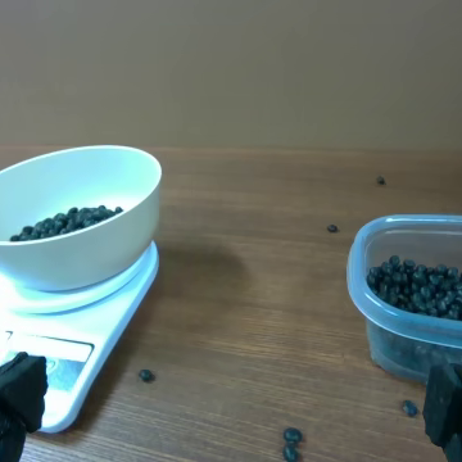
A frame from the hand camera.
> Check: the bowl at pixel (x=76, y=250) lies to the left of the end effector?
yes
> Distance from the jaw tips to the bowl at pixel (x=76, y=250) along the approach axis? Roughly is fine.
0.19 m
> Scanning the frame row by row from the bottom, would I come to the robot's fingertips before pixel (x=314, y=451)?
no
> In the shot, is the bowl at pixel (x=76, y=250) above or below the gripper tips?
above
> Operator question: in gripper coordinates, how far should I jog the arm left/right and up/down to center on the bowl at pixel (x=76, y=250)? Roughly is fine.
left: 0.12 m, down: 0.06 m
